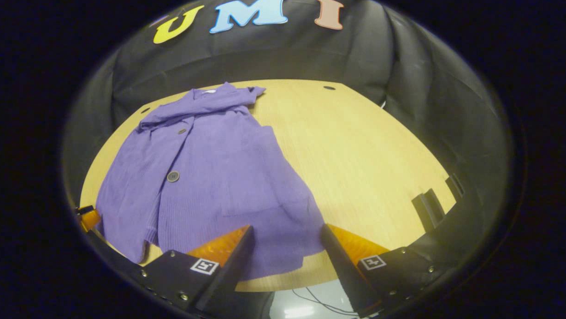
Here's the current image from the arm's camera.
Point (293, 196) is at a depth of 15.4 centimeters.
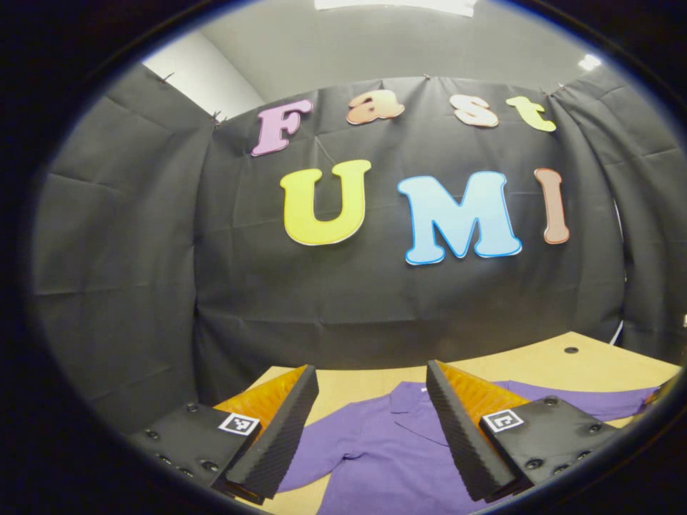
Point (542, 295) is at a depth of 58.7 centimeters.
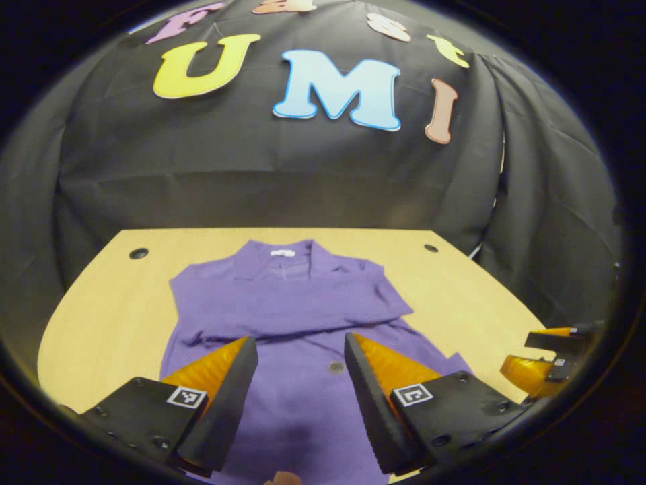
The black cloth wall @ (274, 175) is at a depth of 60.6 centimeters.
